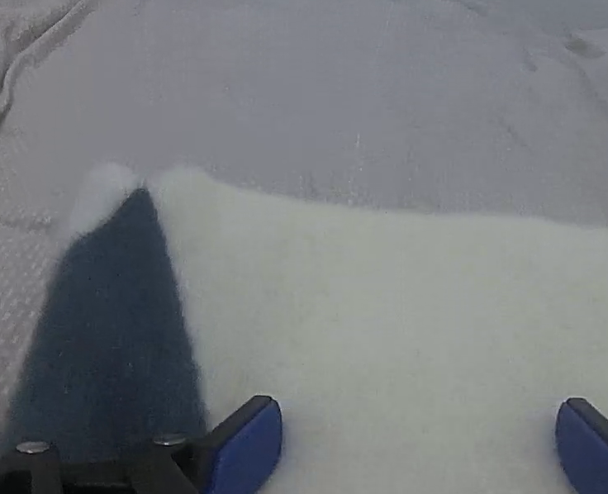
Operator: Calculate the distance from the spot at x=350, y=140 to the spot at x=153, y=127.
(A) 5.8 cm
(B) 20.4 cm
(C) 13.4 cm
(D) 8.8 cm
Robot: (C)
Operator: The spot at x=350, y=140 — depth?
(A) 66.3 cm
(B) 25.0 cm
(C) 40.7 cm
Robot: (C)
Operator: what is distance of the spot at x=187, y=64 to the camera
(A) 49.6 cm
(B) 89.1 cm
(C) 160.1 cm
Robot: (A)
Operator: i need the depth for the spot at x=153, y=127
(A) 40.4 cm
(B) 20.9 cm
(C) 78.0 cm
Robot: (A)
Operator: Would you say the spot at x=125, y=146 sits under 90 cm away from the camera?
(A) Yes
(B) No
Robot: (A)
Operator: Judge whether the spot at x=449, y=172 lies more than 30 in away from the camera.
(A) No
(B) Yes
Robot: (A)
